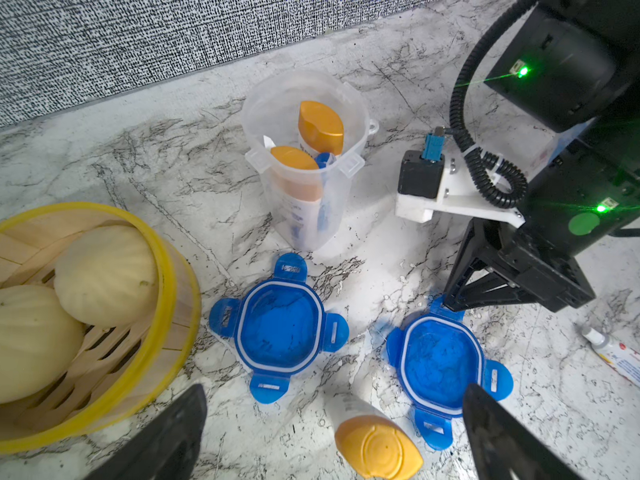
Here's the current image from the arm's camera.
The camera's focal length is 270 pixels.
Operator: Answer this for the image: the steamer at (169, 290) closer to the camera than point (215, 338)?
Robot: yes
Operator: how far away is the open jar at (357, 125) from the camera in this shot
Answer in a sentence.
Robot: The open jar at (357, 125) lies at roughly 0.183 meters from the camera.
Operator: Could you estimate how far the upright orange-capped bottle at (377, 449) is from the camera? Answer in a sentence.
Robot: Seen from the camera, the upright orange-capped bottle at (377, 449) lies at a depth of 0.124 meters.
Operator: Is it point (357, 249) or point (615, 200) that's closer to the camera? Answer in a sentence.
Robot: Weighing point (357, 249) against point (615, 200) for camera distance, the nearer is point (615, 200).
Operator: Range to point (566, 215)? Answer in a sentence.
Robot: In this image, the depth of point (566, 215) is roughly 0.172 meters.
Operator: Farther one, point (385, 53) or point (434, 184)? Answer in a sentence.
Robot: When point (385, 53) and point (434, 184) are compared by camera distance, the farther is point (385, 53).
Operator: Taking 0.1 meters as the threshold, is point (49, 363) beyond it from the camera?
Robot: yes
